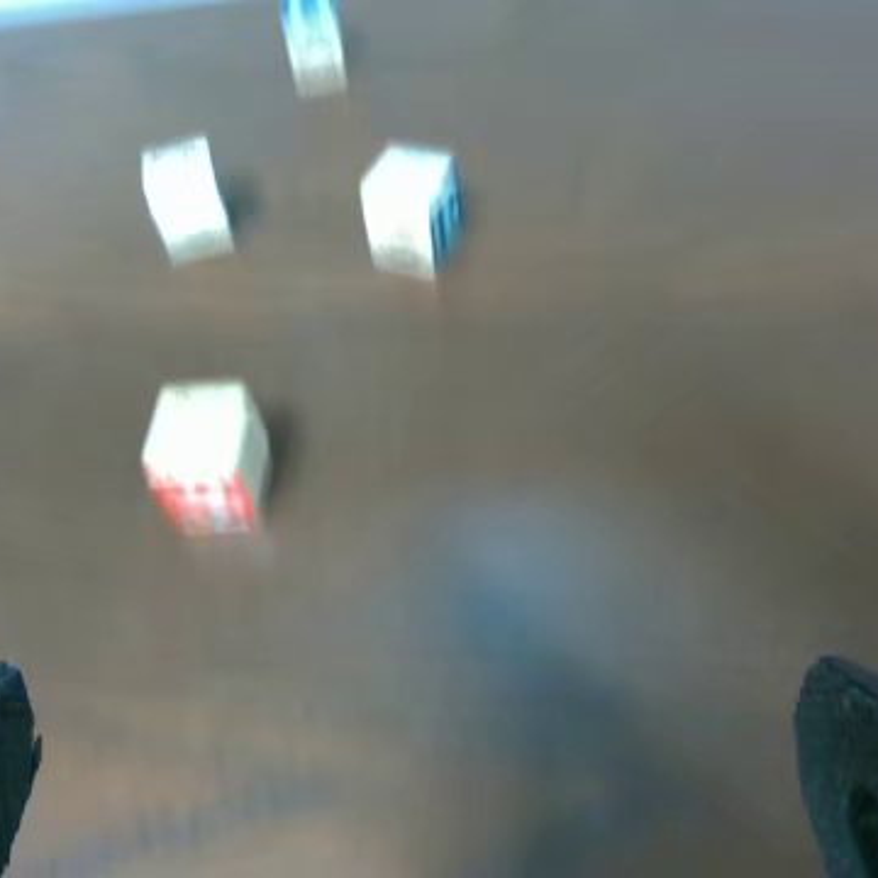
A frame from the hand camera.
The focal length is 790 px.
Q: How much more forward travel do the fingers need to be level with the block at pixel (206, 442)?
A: Close to 15.0 cm.
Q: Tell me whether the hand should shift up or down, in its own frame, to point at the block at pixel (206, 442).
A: Move the gripper down.
